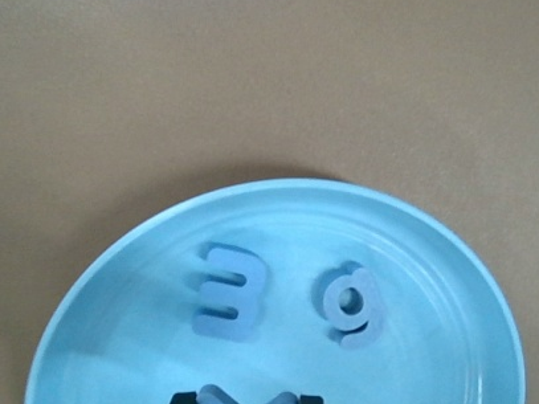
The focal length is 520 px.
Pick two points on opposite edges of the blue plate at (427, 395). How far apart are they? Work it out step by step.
Real size ≈ 17.7 cm
Edges: (50, 321), (520, 345)
Apparent size = √((520 - 50)² + (345 - 321)²) = 471 px
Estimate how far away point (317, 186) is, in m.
0.177
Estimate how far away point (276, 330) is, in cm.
21.3
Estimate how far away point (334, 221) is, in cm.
20.1
